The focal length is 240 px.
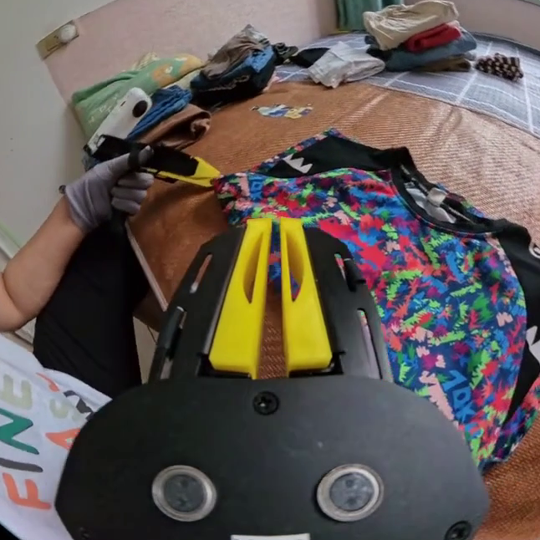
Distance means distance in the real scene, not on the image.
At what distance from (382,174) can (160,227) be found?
457 mm

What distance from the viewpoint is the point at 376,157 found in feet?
1.241

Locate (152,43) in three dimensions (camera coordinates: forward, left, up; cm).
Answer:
(86.5, 74.3, 129.0)

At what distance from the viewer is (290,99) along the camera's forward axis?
0.656m

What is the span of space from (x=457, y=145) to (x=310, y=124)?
37.2 centimetres

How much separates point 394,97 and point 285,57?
2.884 ft

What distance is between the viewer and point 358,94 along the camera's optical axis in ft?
1.866

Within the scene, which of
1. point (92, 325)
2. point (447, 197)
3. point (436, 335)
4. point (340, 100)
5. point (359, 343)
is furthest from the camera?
point (340, 100)

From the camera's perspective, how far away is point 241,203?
0.376m

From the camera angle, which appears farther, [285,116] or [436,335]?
[285,116]

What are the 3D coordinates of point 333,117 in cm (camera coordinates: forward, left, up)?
(52.4, -16.8, 40.1)

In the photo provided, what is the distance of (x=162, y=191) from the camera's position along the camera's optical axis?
21.17 inches

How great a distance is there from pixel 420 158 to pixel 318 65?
2.232 feet

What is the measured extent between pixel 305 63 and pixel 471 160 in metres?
1.005

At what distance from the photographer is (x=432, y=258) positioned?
27.1 cm

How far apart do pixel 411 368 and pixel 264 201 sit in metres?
0.319

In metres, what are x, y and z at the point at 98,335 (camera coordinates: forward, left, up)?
(0.406, 0.347, -0.147)

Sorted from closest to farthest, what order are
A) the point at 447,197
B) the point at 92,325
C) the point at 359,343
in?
the point at 359,343, the point at 447,197, the point at 92,325

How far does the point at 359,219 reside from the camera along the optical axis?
32.9cm

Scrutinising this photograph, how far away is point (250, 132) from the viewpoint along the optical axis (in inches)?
22.75

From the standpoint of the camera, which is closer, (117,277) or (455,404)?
(455,404)

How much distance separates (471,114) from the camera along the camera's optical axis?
1.289 ft

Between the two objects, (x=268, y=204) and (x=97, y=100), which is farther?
(x=97, y=100)
